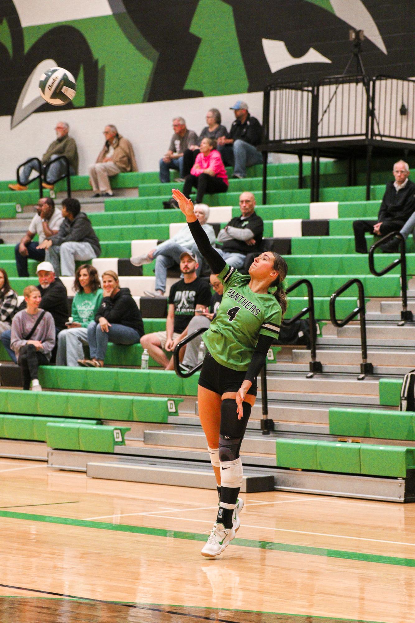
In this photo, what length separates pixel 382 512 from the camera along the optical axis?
34.3 feet

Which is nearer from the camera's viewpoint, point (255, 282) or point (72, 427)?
point (255, 282)

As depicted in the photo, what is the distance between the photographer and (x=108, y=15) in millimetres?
27194

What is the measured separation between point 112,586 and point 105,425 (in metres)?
7.58

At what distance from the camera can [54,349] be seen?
16691mm

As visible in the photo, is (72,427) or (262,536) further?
(72,427)

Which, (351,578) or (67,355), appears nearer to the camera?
(351,578)

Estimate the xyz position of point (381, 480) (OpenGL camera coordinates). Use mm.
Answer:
(1109, -1074, -11223)

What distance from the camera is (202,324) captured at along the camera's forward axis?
14.7m

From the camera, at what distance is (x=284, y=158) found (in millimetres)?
23312

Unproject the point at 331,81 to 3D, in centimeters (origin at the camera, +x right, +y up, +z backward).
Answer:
(151, 280, -2153)

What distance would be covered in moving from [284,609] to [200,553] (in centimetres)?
197

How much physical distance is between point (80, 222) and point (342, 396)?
22.1 feet

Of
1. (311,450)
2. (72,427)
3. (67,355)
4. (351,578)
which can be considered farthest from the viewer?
(67,355)

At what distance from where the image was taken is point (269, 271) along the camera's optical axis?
845 centimetres

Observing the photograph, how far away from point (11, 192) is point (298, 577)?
19337 mm

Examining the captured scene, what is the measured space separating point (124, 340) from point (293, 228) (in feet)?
10.1

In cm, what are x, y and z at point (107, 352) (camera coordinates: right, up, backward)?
(-94, -38, -1660)

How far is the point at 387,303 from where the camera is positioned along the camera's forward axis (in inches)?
603

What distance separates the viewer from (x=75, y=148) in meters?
26.3

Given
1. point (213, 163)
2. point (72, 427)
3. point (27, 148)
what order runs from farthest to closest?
point (27, 148)
point (213, 163)
point (72, 427)

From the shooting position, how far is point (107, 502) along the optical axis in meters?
11.1

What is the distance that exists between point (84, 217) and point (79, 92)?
880 cm
